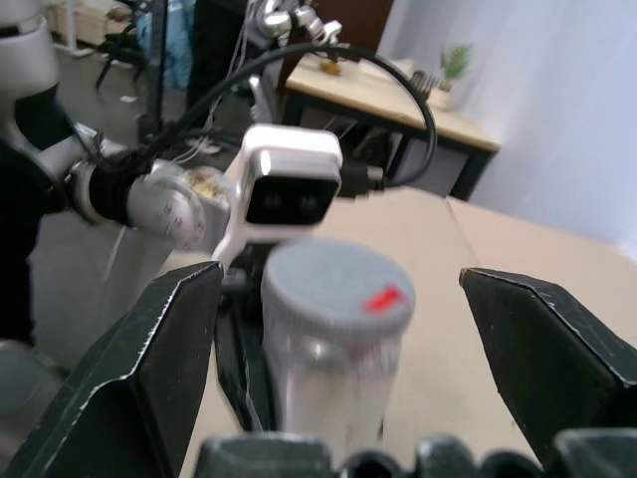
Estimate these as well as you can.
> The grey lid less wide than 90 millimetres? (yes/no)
yes
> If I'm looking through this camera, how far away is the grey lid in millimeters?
116
